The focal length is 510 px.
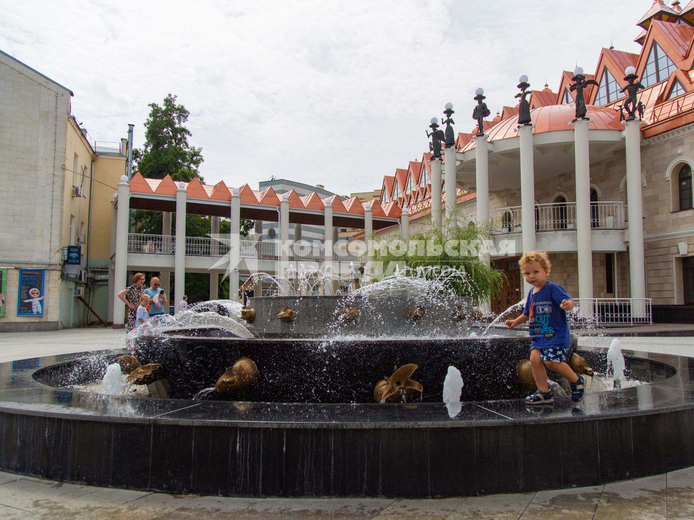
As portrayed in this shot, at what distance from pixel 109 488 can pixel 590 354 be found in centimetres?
600

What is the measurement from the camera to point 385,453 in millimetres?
3054

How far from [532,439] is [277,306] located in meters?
5.20

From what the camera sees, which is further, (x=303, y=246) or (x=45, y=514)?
(x=303, y=246)

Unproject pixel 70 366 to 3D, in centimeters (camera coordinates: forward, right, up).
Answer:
(680, -361, -139)

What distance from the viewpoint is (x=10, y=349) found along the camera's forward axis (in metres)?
13.0

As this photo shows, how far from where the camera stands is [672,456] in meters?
3.42

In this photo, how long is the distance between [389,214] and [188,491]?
91.4 feet

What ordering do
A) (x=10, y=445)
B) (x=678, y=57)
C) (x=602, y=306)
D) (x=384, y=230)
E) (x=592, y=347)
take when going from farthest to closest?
(x=384, y=230) > (x=678, y=57) > (x=602, y=306) > (x=592, y=347) > (x=10, y=445)

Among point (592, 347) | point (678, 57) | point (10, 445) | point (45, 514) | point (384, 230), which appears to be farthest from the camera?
point (384, 230)

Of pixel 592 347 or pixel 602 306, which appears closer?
pixel 592 347

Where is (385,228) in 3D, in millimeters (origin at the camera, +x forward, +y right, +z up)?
(33356, 2502, 2079)

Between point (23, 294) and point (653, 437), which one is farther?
point (23, 294)

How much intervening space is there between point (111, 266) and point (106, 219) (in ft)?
14.3

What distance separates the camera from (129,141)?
33.0 metres

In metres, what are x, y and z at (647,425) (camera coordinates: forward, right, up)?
(3.33, 1.98, -1.09)

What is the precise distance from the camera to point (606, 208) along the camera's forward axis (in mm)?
23239

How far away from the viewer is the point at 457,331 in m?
7.52

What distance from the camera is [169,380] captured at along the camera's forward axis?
5.28m

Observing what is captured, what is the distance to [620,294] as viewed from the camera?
879 inches

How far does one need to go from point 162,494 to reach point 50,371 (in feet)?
12.8

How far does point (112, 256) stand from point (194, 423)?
84.5ft

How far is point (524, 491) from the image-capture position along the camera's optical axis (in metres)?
3.09
